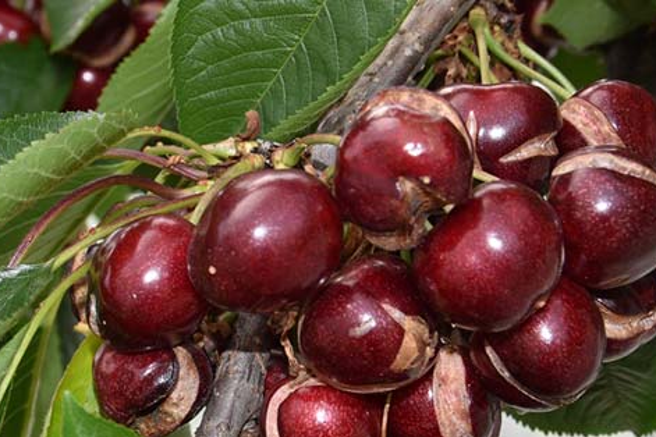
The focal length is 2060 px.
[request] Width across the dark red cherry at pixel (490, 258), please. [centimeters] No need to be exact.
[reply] I'd put it at 3 cm.
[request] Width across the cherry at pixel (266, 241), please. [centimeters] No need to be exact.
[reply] I'd put it at 3 cm.
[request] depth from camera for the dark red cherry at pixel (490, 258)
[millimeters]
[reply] 357 mm.
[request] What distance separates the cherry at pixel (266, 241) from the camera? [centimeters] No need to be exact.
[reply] 36 cm.
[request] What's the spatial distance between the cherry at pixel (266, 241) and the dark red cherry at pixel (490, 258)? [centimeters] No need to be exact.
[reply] I'd say 4 cm.
